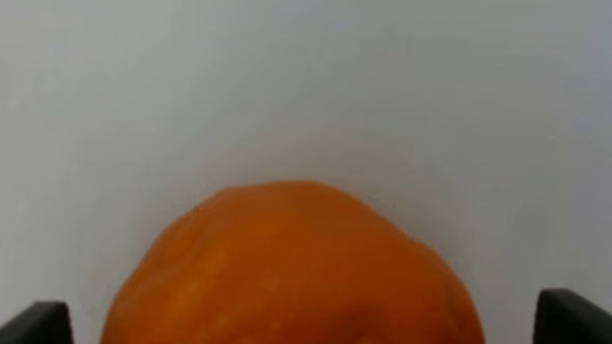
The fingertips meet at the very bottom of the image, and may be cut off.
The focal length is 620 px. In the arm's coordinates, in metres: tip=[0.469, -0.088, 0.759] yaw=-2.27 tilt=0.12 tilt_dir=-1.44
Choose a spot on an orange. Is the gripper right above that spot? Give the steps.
Orange: at (293, 301)
Spot straight below the gripper: (305, 329)
Offset right in the picture ≈ -0.004 m
Offset up in the picture ≈ 0.017 m
Picture right, in the arm's axes = (cos(yaw), sin(yaw)) = (cos(-2.27), sin(-2.27)) = (-0.644, -0.765)
Picture up, in the arm's axes = (-sin(yaw), cos(yaw)) = (0.765, -0.644)
Move = offset right × picture right + offset up × picture up = -0.004 × (-0.644, -0.765) + 0.017 × (0.765, -0.644) = (0.016, -0.008) m
New position = tip + move = (0.469, -0.088) + (0.016, -0.008) = (0.485, -0.096) m
Length of the move = √(0.016² + (-0.008)²) = 0.018 m
Lined up (within 0.02 m)? 0.018 < 0.02, so yes
